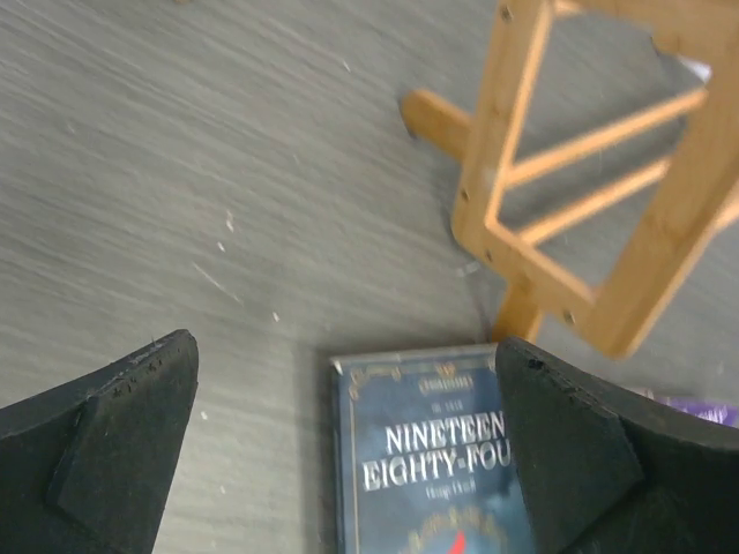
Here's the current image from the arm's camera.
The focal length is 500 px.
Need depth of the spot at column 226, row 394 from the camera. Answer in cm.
30.1 cm
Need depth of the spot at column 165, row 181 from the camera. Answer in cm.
29.5 cm
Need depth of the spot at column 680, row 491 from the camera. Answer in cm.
6.5 cm
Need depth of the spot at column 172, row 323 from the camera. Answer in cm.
29.0 cm
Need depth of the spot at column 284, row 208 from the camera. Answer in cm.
32.9 cm
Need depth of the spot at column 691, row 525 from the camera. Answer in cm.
6.5 cm
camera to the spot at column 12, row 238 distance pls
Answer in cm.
25.7 cm
